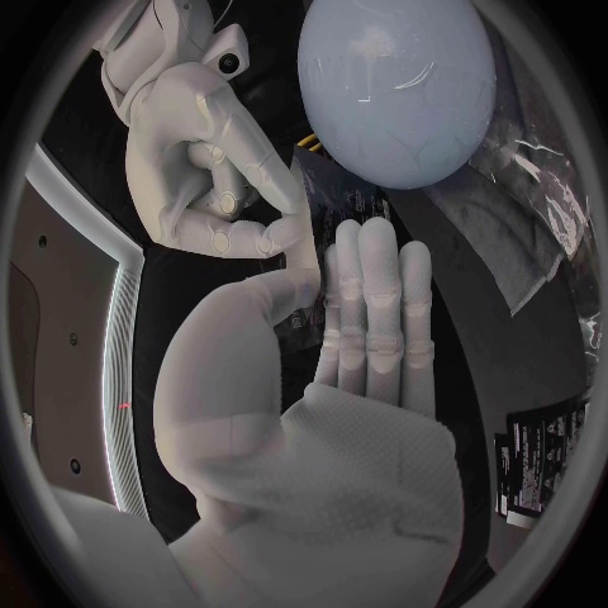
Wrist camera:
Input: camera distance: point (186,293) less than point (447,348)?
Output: nope
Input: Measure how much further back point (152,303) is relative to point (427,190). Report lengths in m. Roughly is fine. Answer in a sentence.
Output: The extra depth of point (152,303) over point (427,190) is 0.68 m.
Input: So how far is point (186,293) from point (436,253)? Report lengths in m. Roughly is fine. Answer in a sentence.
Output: Taking depth into account, point (186,293) and point (436,253) are 1.05 m apart.
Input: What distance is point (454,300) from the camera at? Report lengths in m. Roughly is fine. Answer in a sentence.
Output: The depth of point (454,300) is 0.22 m.
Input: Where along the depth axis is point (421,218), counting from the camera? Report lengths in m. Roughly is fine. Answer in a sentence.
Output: The range from the camera to point (421,218) is 0.24 m.
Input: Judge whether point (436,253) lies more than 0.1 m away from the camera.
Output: yep
